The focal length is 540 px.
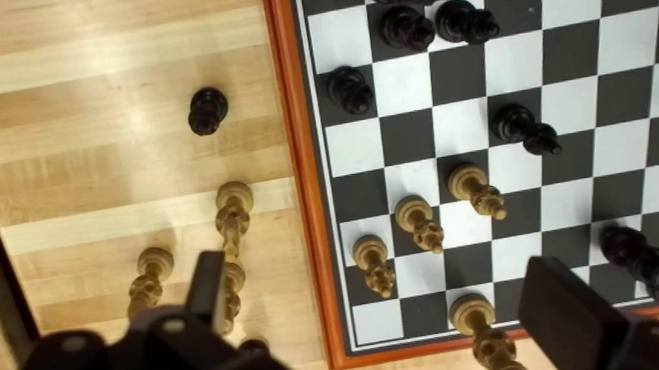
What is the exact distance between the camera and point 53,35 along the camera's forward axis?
1.237 feet

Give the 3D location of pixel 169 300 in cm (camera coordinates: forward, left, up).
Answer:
(46.5, 14.1, -10.2)

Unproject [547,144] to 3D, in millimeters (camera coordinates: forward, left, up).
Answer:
(366, -138, 25)

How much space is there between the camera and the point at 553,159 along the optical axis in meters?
0.43

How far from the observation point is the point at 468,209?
0.44 metres

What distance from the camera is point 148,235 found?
44.0 cm

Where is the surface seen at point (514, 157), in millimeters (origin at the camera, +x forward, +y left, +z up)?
(431, -139, 20)

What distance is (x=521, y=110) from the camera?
410 millimetres

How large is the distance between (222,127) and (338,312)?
18.4cm

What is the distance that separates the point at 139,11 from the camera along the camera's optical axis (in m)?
0.38

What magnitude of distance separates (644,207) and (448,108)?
183 mm

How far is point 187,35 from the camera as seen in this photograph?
0.39 meters

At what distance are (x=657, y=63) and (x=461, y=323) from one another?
23.9 centimetres

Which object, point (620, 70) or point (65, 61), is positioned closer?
point (65, 61)

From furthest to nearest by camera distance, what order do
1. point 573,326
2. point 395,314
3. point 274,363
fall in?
point 395,314, point 573,326, point 274,363

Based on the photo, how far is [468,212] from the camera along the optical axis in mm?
443

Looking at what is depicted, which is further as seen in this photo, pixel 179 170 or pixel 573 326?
pixel 179 170

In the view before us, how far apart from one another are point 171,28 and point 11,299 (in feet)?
0.96

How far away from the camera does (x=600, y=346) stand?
0.421 feet

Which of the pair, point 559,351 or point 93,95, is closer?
point 559,351

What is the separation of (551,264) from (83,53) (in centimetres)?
35.1

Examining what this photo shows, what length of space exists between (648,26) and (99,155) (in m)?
0.41

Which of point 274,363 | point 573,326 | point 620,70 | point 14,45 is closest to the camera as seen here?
point 274,363
